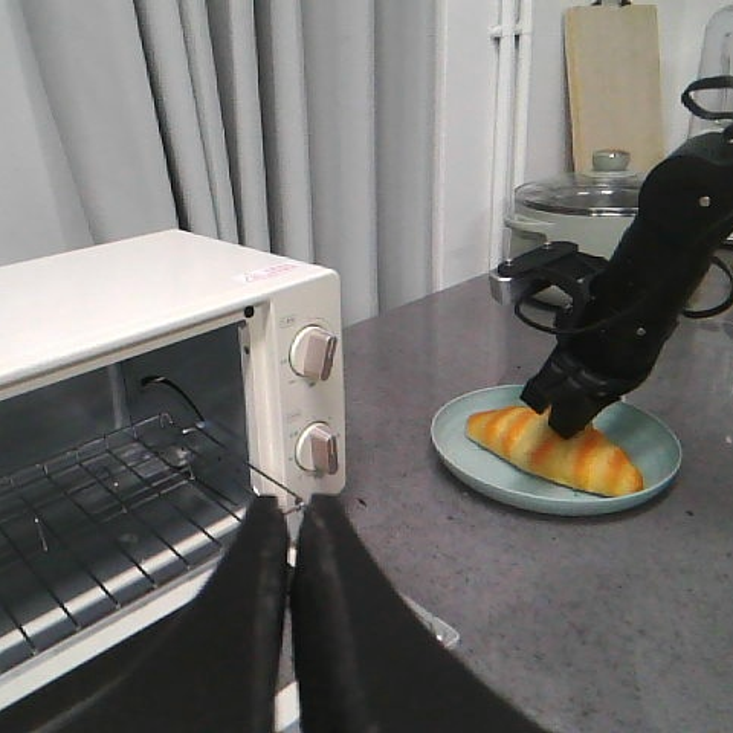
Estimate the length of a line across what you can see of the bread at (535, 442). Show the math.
True size ≈ 14.8 cm
Endpoints: (468, 422), (641, 476)
Size in the image = sqrt((641 - 468)^2 + (476 - 422)^2) = 181 px
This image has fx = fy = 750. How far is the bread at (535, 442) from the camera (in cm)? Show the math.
Distance = focal length * true size / size in the image = 750 * 14.8 / 181 = 61.3 cm
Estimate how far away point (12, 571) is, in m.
0.487
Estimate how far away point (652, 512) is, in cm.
57.8
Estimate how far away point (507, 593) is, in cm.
50.6
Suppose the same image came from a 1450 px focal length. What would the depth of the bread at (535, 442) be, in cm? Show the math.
Distance = focal length * true size / size in the image = 1450 * 14.8 / 181 = 118.6 cm
